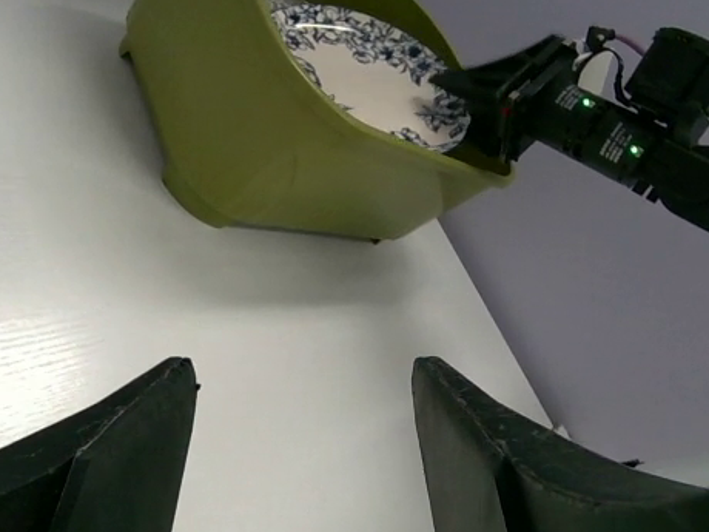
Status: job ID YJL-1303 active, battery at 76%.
Query: What distance is pixel (x=51, y=250) from the camera at?
Result: about 37.9 centimeters
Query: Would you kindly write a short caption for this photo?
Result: A robot arm reaches into a tub on a pale tabletop, seen from between another gripper's fingers.
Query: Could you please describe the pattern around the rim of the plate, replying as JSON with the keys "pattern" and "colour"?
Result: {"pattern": "floral", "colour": "blue"}
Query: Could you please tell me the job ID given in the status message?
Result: The job ID is YJL-1303.
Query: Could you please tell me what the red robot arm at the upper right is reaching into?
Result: The arm at the upper right is black rather than red, and it is reaching into the green container.
Query: Who is nearer to the camera, pixel (x=443, y=329) or the olive-green plastic bin @ (x=259, y=139)?
Result: the olive-green plastic bin @ (x=259, y=139)
Query: Depth to pixel (x=520, y=124), please.
Result: about 54.9 centimeters
